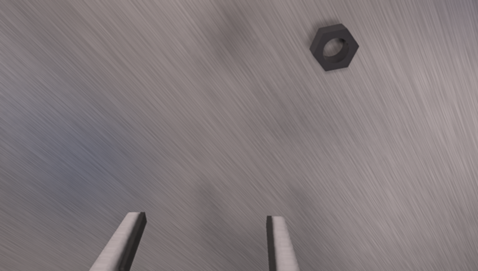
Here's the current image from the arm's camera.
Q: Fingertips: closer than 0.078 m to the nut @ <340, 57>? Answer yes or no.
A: No.
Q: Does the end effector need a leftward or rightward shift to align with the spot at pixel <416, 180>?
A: right
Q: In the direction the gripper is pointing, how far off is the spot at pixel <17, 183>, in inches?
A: 4.2 in more.
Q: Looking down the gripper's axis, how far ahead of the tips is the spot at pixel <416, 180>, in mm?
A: The spot at pixel <416, 180>: 108 mm.
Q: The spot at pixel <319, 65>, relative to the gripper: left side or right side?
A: Going by the photo, right.
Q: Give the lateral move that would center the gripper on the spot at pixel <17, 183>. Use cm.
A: Something like 19.4 cm to the left.
